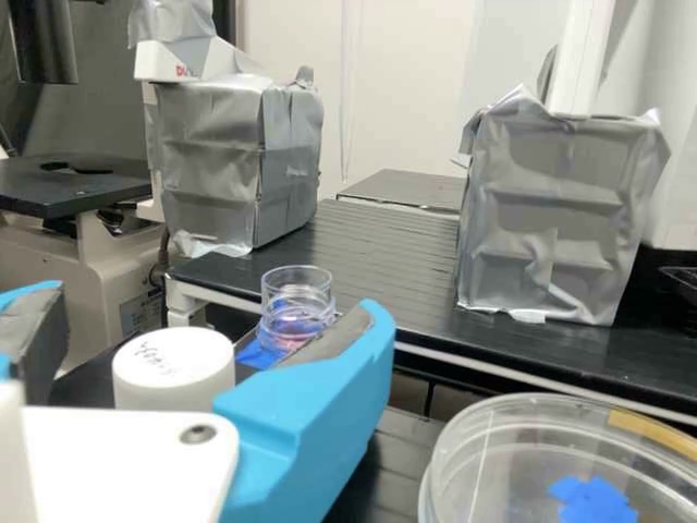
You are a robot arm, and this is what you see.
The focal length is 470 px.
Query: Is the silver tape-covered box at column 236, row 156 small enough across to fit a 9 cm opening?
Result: Nope
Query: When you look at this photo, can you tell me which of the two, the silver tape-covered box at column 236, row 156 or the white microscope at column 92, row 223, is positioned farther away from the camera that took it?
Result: The white microscope
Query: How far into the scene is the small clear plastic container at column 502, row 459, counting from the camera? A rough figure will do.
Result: Approx. 14 cm
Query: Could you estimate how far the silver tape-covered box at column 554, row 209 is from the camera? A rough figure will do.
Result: Approx. 26 cm
